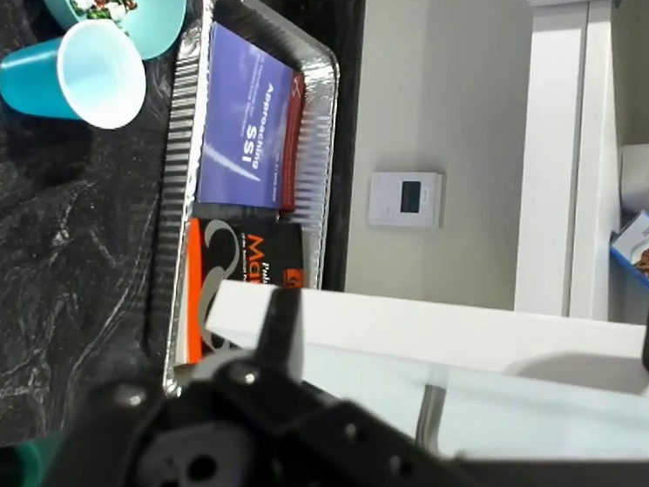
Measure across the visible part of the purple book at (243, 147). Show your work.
Real size ~ 22.1 cm
Opposite edges: (239, 203), (252, 45)
Size in pixels = sqrt((252 - 239)**2 + (203 - 45)**2) = 159 px
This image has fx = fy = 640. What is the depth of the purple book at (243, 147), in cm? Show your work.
Depth = focal length * real size / size in pixels = 640 * 22.1 / 159 = 89.0 cm
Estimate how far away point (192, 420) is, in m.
0.111
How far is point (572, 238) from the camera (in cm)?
58.9
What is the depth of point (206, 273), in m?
0.841
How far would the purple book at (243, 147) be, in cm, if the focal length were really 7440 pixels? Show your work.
Depth = focal length * real size / size in pixels = 7440 * 22.1 / 159 = 1034.1 cm
